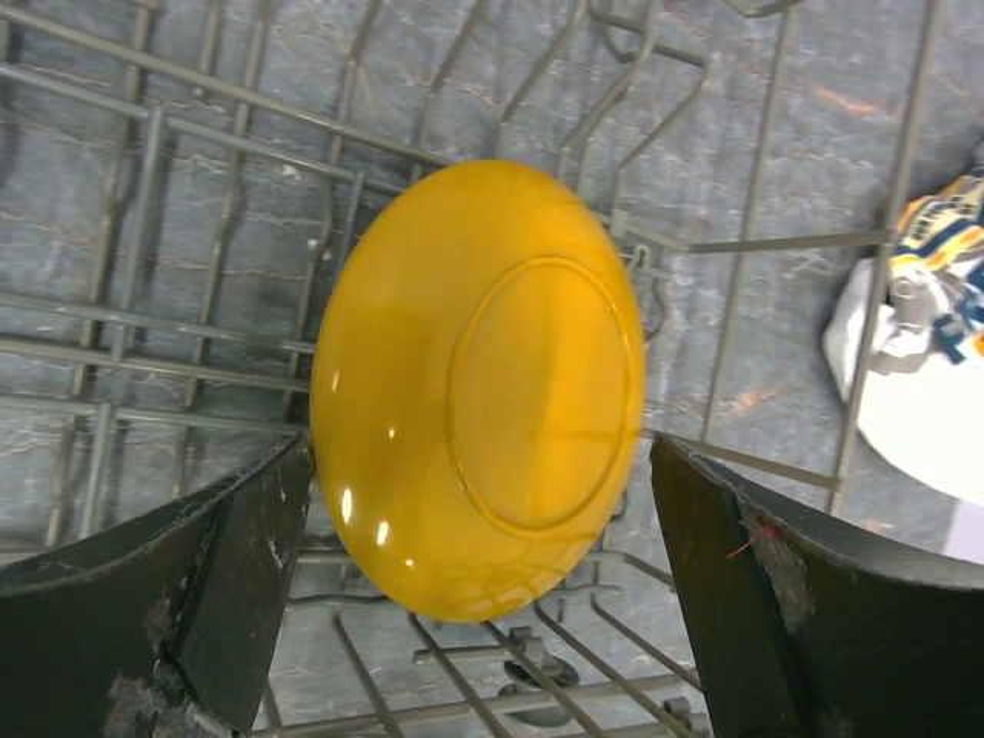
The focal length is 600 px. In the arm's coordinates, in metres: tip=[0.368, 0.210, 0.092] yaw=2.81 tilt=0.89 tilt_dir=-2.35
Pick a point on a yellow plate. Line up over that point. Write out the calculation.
Yellow plate: pixel (477, 385)
Going straight down, the gripper lands at: (465, 447)
Gap right in the picture ≈ 0.003 m
Gap up in the picture ≈ 0.017 m
Picture right, in the arm's axes = (cos(yaw), sin(yaw)) = (cos(2.81), sin(2.81)) = (-0.946, 0.326)
Picture up, in the arm's axes = (-sin(yaw), cos(yaw)) = (-0.326, -0.946)
Move = gap right × picture right + gap up × picture up = 0.003 × (-0.946, 0.326) + 0.017 × (-0.326, -0.946) = (-0.008, -0.015) m
Target = tip + move = (0.368, 0.210) + (-0.008, -0.015) = (0.360, 0.195) m
Length of the move = √((-0.008)² + (-0.015)²) = 0.017 m
Already lined up (within 0.02 m)? 0.017 < 0.02, so yes
